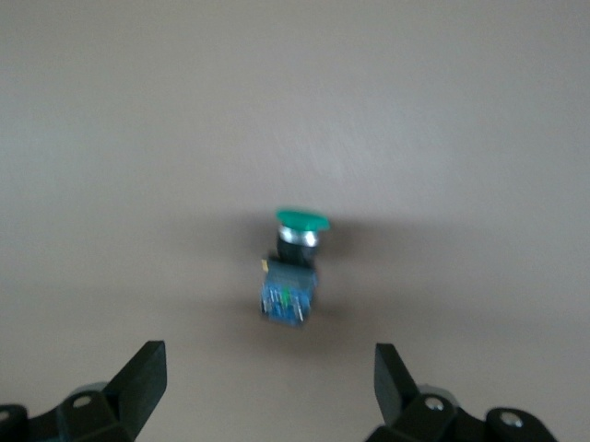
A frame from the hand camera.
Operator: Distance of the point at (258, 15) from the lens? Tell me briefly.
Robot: Approximately 0.263 m.
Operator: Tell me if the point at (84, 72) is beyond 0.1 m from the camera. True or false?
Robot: True
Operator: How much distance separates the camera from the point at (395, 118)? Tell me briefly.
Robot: Roughly 0.256 m.
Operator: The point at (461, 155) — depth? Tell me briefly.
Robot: It's about 0.252 m away.
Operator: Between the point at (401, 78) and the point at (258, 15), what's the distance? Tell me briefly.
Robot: Straight line: 0.115 m.
